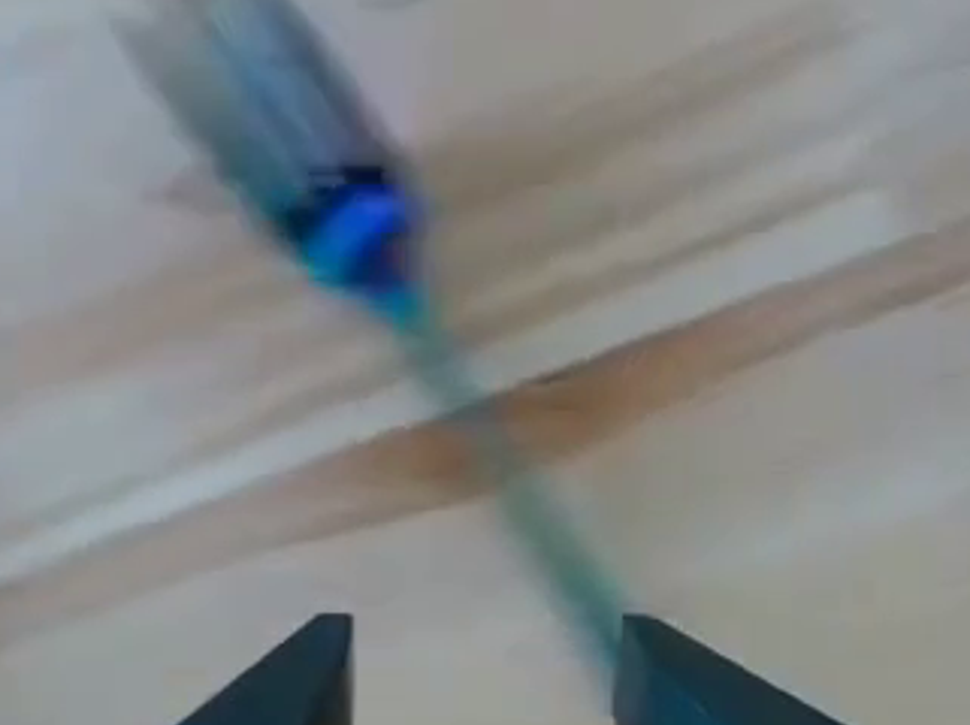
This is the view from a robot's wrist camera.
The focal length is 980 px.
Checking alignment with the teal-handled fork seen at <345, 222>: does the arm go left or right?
left
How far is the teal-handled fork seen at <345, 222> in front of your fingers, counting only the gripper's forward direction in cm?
7 cm
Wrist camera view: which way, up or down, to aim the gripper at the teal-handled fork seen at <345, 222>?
up
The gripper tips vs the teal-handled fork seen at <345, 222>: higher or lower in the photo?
lower
